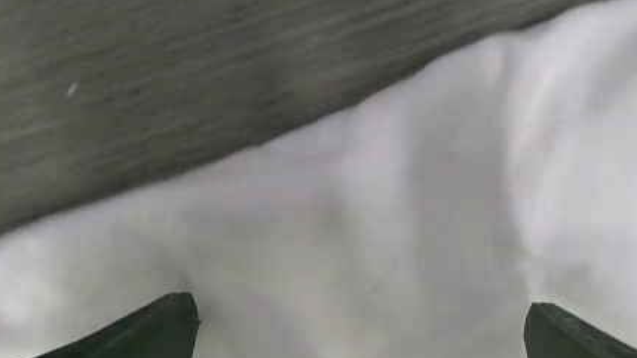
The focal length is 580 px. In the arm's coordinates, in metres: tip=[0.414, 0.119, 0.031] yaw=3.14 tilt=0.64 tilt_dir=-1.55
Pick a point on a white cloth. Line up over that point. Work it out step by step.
White cloth: at (594, 161)
Where the gripper would land: (358, 298)
Gap right in the picture ≈ 0.062 m
Gap up in the picture ≈ 0.038 m
Picture right, in the arm's axes = (cos(yaw), sin(yaw)) = (cos(3.14), sin(3.14)) = (-1.000, 0.002)
Picture up, in the arm's axes = (-sin(yaw), cos(yaw)) = (-0.002, -1.000)
Move = gap right × picture right + gap up × picture up = 0.062 × (-1.000, 0.002) + 0.038 × (-0.002, -1.000) = (-0.062, -0.038) m
Goal = tip + move = (0.414, 0.119) + (-0.062, -0.038) = (0.352, 0.081) m
Length of the move = √((-0.062)² + (-0.038)²) = 0.073 m
Lined up to begin with (within 0.02 m)? 0.073 ≥ 0.02, so no
